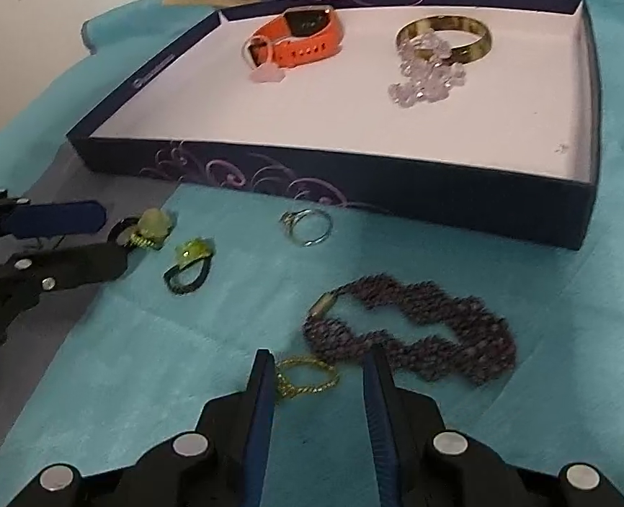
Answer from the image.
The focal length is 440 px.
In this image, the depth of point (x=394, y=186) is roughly 0.158 m.
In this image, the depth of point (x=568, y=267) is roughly 0.135 m.
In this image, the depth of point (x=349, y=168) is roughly 0.162 m.
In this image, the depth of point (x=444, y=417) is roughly 0.118 m.
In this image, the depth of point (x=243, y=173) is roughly 0.195 m.
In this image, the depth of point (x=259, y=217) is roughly 0.196 m.
